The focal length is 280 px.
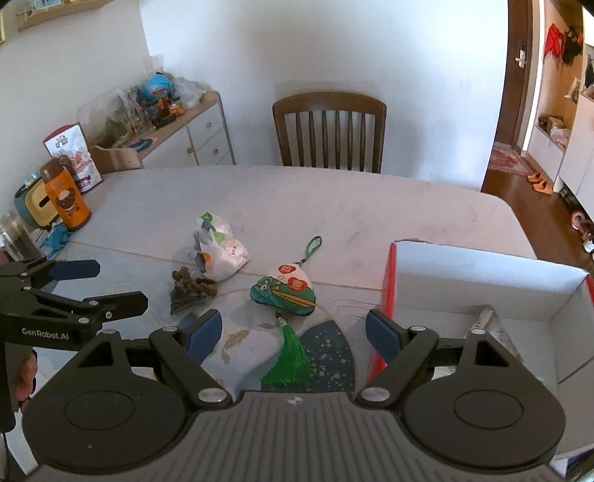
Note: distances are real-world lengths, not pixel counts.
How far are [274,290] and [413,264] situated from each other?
0.16m

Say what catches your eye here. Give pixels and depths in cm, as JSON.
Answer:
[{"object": "green charm", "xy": [284, 293], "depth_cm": 32.9}, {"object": "tabletop", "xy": [334, 207], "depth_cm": 49.2}, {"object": "white plastic bag", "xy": [220, 249], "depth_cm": 38.2}, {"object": "red-and-white box", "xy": [482, 281], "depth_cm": 26.6}]

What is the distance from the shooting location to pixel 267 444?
1.63 inches

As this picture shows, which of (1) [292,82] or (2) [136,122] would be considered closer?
(2) [136,122]

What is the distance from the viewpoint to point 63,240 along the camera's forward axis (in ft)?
1.69

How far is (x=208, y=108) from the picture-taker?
107.4 centimetres

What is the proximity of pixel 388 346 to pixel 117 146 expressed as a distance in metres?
1.11

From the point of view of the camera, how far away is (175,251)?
457 mm

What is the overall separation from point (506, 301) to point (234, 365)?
1.143 ft

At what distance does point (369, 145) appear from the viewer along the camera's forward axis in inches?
42.35

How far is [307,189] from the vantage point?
21.23 inches

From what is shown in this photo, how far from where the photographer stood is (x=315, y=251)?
0.42 meters

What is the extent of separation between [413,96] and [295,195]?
0.85m

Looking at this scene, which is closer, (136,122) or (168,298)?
(168,298)

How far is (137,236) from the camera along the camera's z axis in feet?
1.65

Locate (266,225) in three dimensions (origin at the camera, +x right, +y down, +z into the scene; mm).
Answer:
(-48, -39, 479)

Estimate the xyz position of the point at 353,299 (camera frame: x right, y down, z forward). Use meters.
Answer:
(0.077, 0.068, 0.355)

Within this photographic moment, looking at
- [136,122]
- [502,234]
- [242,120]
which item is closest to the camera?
[502,234]
